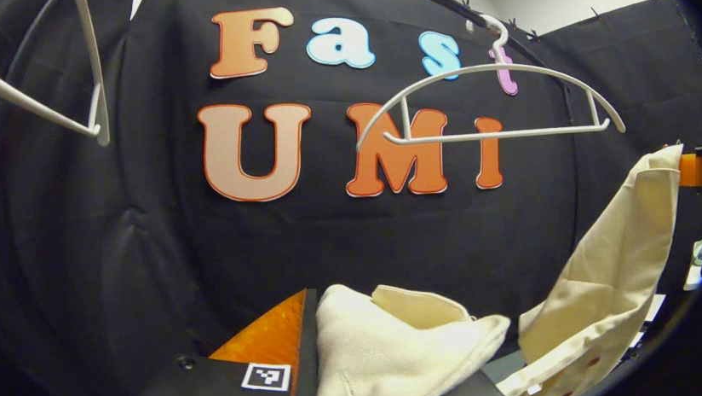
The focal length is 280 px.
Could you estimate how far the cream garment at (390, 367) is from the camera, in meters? approximately 0.066 metres
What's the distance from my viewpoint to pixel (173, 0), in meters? approximately 0.567 metres
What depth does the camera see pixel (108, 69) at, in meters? approximately 0.488 metres
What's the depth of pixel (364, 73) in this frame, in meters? approximately 0.800 metres
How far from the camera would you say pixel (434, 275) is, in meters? approximately 0.857 metres
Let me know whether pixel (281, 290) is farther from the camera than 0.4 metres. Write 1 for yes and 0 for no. 1
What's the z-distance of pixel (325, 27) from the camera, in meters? approximately 0.759 metres
